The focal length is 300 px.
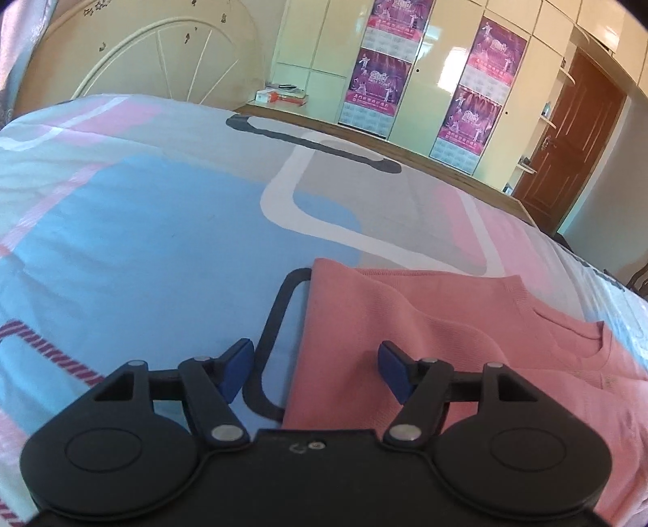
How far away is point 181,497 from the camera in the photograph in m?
0.040

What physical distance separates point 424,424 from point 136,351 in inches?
5.40

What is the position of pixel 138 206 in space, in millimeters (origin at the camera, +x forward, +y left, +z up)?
(204, 142, 54)

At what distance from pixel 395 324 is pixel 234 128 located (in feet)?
1.045

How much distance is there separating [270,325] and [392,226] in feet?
0.526

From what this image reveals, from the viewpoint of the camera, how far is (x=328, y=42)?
1683 mm

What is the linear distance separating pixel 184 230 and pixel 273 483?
0.191m

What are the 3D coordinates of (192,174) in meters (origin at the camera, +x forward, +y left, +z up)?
(0.252, 0.117, 0.093)

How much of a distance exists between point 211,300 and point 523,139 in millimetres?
2650

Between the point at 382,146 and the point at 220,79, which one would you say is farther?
the point at 382,146

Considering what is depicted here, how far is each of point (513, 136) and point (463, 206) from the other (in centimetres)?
226.8

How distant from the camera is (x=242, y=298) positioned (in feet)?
0.571

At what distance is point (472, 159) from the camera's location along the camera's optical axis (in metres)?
2.061

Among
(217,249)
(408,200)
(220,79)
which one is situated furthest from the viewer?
(220,79)

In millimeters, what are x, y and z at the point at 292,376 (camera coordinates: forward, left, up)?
(148, 13, -52)

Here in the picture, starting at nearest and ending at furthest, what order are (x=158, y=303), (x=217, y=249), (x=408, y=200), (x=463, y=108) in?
(x=158, y=303), (x=217, y=249), (x=408, y=200), (x=463, y=108)

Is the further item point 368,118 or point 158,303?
point 368,118

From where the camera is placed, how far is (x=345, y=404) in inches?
5.34

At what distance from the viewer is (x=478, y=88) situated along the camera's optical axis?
5.519 feet

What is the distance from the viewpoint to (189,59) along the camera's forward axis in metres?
0.904

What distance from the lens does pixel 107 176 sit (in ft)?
0.716

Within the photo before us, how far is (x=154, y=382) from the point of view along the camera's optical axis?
0.279ft

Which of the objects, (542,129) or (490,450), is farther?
(542,129)
